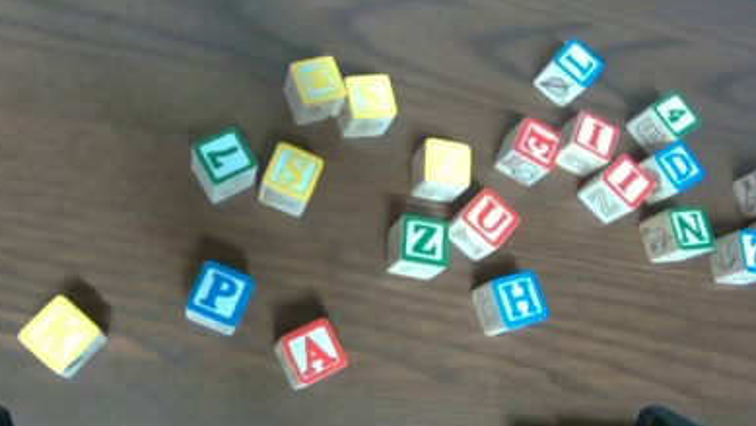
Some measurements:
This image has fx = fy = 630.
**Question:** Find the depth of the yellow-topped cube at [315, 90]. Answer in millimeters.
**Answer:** around 402 millimeters

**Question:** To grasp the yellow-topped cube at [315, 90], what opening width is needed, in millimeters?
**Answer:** around 39 millimeters

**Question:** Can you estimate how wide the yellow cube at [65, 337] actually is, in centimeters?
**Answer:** around 3.5 centimeters

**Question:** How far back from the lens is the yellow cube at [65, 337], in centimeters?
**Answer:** around 32.8 centimeters

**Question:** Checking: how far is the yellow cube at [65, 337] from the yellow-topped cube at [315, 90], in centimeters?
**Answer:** around 20.7 centimeters

